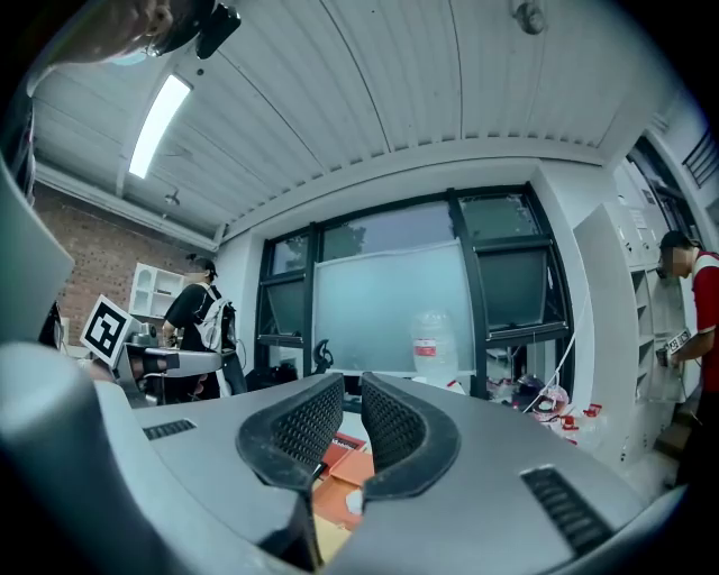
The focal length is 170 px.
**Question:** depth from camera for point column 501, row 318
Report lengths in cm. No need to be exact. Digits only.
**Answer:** 124

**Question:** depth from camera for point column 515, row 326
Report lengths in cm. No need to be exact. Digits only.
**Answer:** 120

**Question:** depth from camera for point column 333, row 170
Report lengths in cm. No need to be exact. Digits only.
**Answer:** 161

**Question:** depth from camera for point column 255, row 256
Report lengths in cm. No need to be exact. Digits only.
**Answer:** 220

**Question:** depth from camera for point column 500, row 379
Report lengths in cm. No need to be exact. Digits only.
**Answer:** 124

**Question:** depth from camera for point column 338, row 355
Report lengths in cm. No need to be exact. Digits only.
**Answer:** 170

